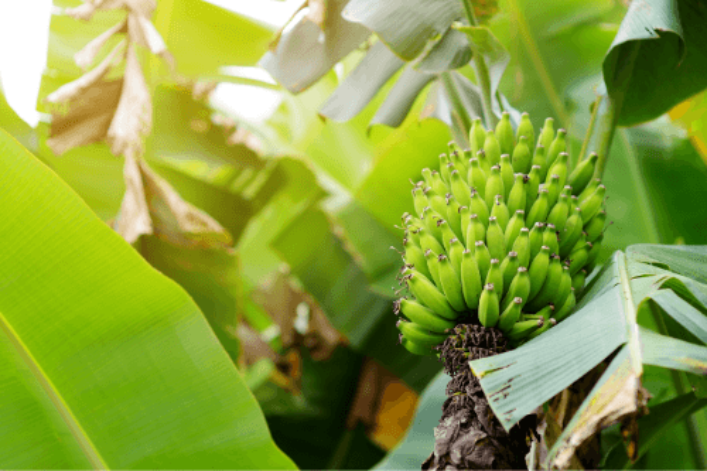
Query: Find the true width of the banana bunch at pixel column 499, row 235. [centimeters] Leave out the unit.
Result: 41.4
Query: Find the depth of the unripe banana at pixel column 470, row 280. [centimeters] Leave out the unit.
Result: 148.0
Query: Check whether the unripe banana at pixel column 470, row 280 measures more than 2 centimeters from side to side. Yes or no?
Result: yes
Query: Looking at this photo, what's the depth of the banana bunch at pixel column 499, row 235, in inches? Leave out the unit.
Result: 59.4
